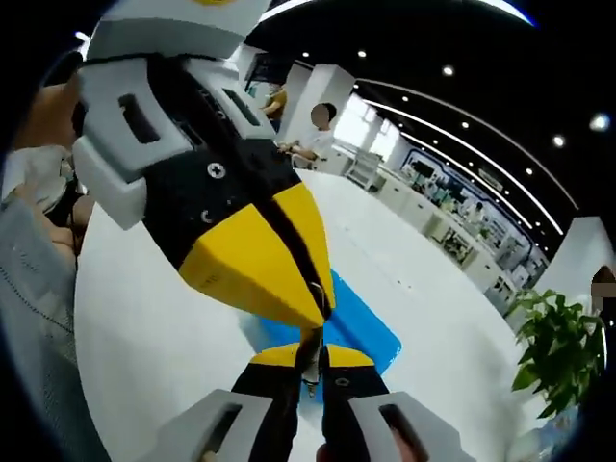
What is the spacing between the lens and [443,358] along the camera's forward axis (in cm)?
29.8

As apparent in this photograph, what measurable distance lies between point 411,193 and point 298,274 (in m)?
2.72

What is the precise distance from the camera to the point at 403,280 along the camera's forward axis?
0.47 m

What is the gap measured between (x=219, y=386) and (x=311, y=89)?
169.17 inches

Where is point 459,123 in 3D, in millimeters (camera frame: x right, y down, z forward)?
(2898, -2365, 2638)

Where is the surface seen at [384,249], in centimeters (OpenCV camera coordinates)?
(21.3, 1.5, 56.7)

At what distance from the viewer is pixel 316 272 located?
7.3 cm

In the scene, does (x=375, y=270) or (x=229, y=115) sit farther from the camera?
(x=375, y=270)

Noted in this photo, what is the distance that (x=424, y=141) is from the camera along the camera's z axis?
4926 mm

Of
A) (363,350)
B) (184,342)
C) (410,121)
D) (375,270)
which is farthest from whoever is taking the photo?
(410,121)

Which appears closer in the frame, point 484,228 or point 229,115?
point 229,115

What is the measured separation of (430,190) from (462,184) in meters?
1.08

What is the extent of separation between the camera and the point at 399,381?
0.766ft

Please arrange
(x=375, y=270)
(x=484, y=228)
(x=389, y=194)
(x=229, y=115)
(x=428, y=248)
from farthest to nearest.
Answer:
(x=484, y=228) → (x=389, y=194) → (x=428, y=248) → (x=375, y=270) → (x=229, y=115)

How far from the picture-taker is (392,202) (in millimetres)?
2538

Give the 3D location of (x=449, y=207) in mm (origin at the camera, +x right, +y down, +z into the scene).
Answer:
(3375, -906, 4061)

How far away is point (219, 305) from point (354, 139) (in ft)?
18.54

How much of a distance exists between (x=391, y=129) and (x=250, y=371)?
6.56 meters

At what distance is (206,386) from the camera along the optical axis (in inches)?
5.80

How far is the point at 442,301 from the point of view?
46.9cm

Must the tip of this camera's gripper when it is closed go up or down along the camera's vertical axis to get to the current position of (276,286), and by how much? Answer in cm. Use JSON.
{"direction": "up", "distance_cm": 4.9}

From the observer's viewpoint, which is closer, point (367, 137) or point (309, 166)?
point (309, 166)

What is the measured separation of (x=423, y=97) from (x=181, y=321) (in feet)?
14.60

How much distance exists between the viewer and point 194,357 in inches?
6.56

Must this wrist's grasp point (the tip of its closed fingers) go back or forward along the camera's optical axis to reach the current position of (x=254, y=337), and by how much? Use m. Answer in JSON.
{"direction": "forward", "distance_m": 0.095}

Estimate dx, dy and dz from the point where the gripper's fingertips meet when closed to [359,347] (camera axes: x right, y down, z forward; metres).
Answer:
(0.065, 0.087, 0.135)

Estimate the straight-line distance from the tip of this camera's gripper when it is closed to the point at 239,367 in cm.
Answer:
12.3
